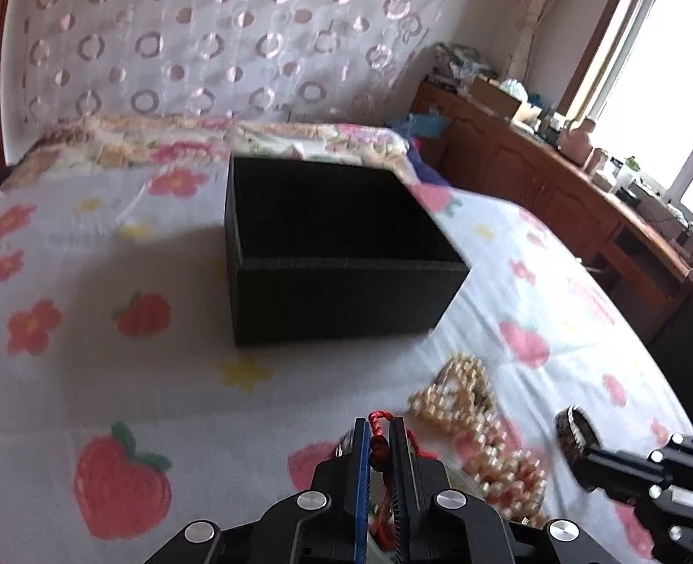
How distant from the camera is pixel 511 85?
152.8cm

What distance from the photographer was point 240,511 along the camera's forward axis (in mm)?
124

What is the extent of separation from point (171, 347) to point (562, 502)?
24.0 centimetres

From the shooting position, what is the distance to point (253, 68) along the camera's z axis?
66.28 inches

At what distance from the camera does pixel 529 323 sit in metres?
0.27

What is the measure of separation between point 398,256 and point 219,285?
0.13m

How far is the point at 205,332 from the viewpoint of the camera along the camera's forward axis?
190 millimetres

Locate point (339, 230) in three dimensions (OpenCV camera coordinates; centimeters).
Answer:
(-0.6, -4.1, 28.9)

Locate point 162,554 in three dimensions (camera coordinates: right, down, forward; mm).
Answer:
(-40, 53, 52)

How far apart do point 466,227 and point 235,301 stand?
28.0 cm

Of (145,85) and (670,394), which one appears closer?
(670,394)

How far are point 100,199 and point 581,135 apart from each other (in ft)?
5.90

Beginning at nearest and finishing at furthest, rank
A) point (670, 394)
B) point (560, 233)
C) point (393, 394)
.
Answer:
point (393, 394)
point (670, 394)
point (560, 233)

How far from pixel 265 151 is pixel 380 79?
4.181ft

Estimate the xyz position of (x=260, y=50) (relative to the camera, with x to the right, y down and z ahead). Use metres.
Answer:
(-0.479, -1.255, 1.624)

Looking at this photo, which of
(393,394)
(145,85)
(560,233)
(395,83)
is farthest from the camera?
(395,83)

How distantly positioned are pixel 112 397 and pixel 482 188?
180.0 cm

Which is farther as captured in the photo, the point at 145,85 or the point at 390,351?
the point at 145,85

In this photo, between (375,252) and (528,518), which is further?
(375,252)

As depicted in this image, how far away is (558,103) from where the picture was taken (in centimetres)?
160.8

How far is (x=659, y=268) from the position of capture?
3.333 ft

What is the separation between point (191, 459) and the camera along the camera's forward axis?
0.445 feet

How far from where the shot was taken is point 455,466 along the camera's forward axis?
16.2 cm
